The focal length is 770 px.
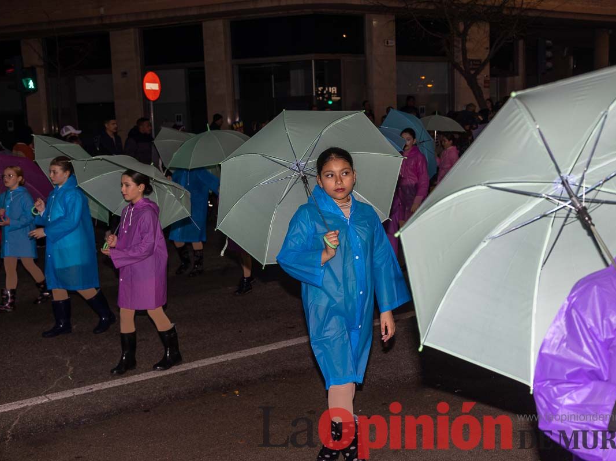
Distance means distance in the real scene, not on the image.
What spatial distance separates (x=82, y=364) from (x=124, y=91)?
21753 millimetres

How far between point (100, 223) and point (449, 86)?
57.0 ft

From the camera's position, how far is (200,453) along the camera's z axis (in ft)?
16.5

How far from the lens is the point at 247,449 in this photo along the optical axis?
505 cm

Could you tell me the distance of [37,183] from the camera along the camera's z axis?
9008 millimetres

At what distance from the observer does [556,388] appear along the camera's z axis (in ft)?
7.51

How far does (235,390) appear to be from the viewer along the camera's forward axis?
6244mm

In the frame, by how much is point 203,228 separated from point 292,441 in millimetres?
5948

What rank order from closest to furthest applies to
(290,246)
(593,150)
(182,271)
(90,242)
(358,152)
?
(593,150) < (290,246) < (358,152) < (90,242) < (182,271)

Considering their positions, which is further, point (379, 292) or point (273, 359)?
point (273, 359)

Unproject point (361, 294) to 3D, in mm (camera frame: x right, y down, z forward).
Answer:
(324, 385, 4632)

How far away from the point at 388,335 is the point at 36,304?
238 inches

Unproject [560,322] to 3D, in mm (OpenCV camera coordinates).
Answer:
(776, 283, 2348)

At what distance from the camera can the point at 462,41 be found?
18.9 meters

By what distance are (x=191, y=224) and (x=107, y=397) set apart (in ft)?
15.4

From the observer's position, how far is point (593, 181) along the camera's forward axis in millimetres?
2675

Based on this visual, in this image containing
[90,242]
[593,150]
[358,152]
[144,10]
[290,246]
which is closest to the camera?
[593,150]

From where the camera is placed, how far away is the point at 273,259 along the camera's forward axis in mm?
5762

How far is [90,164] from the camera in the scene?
704 centimetres

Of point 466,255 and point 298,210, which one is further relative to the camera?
point 298,210

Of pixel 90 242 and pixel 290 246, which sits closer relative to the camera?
pixel 290 246

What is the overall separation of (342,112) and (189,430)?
2.70 meters

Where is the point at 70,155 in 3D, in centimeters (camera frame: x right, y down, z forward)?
(-250, -79, 813)
